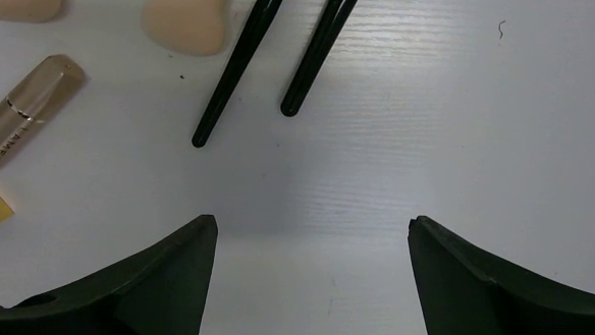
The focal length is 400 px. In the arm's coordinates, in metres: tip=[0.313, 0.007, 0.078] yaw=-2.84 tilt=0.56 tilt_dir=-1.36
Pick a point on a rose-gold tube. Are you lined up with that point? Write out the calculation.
Rose-gold tube: pixel (54, 81)
Where the gripper would land: (303, 152)
Offset right in the image ≈ -0.127 m
Offset up in the image ≈ 0.045 m
Image right, in the arm's axes = (cos(yaw), sin(yaw)) = (cos(-2.84), sin(-2.84)) = (-0.955, -0.297)
Image up, in the arm's axes = (-sin(yaw), cos(yaw)) = (0.297, -0.955)
Move = offset right × image right + offset up × image up = -0.127 × (-0.955, -0.297) + 0.045 × (0.297, -0.955) = (0.135, -0.005) m
Goal = tip + move = (0.313, 0.007) + (0.135, -0.005) = (0.448, 0.002) m
Length of the move = √(0.135² + (-0.005)²) = 0.135 m
Lined up (within 0.02 m)? 0.135 ≥ 0.02, so no
